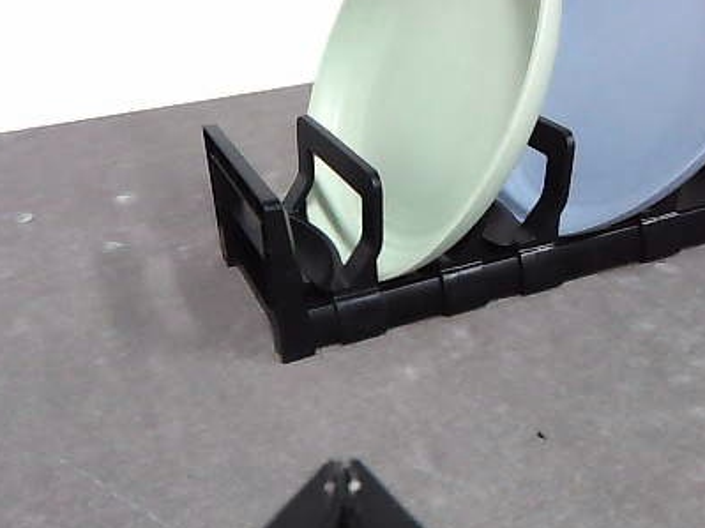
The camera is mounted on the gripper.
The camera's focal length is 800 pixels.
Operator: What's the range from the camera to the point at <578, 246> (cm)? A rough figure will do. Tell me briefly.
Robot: That's 41 centimetres.
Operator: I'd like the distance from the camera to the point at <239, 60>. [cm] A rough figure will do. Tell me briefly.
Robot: Looks like 73 centimetres.
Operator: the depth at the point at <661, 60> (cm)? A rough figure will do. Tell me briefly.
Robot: Roughly 43 centimetres.
